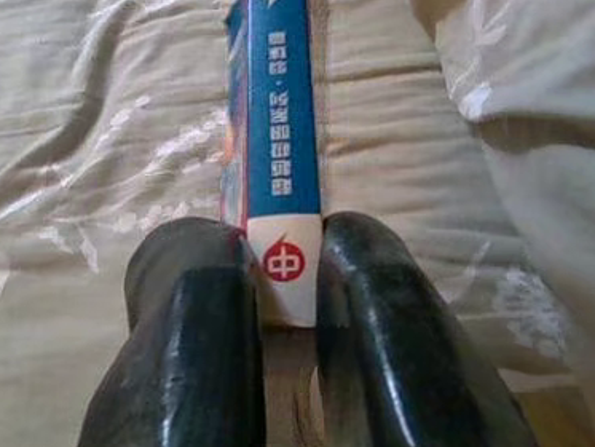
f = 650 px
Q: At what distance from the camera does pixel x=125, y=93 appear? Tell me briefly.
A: 45.1cm or so.
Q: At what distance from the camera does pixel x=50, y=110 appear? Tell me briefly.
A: 45.3cm or so.
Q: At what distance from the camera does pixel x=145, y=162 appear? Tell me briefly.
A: 41.2cm or so.
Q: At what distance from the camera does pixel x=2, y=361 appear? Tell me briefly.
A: 34.6cm or so.
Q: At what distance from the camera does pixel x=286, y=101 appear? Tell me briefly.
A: 11.1cm or so.
